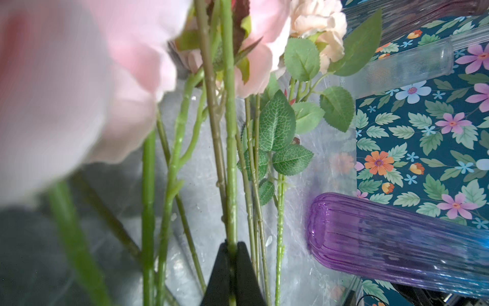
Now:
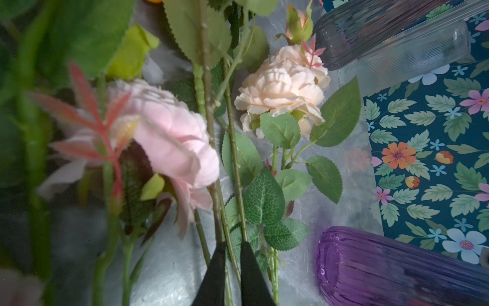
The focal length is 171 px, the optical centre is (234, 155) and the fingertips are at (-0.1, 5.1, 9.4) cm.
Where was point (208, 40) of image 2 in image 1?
out of view
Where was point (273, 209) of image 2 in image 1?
[285, 131]
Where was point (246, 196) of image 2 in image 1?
[260, 120]
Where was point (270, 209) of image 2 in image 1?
[282, 132]
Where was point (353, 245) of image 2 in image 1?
[339, 209]
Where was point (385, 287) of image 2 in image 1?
[361, 248]
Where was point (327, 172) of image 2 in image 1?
[340, 103]
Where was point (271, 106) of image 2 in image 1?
[300, 29]
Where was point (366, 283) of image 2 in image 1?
[346, 246]
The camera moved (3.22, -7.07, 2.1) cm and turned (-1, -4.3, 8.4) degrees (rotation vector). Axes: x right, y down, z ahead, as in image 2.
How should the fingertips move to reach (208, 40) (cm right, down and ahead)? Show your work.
Match in image 1: out of view, so can't triangulate
Depth by eye ~ 10.9 cm
Right of the camera ~ -1.7 cm
Down from the camera ~ -6.8 cm
From the fingertips = (right, down, depth) - fingertips = (-1.7, -6.8, 10.9) - (-0.1, 5.1, 9.4) = (-1.6, -11.9, 1.5) cm
Is that point where the fingertips would close? no
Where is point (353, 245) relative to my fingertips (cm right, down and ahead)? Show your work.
Match in image 1: (339, 209)
Lens distortion: small
Without the rotation = (339, 209) rotated by (1, 4.3, -8.4) degrees = (364, 191)
Disparity in y = 191 - 245 = -54 px
Pixels from centre = 191 - 155 = 36 px
Depth = (focal length * move down - pixels from centre * move ahead) / disparity = (171 * (-7.07) - 36 * 2.1) / (-54) = (-1208.97 - 75.6) / (-54) = -1284.57 / (-54) = 23.8 cm
Right of the camera ~ 16.7 cm
Down from the camera ~ 11.9 cm
From the fingertips = (right, down, depth) - fingertips = (16.7, 11.9, 23.8) - (-0.1, 5.1, 9.4) = (16.8, 6.8, 14.4) cm
Is that point where the fingertips would close? no
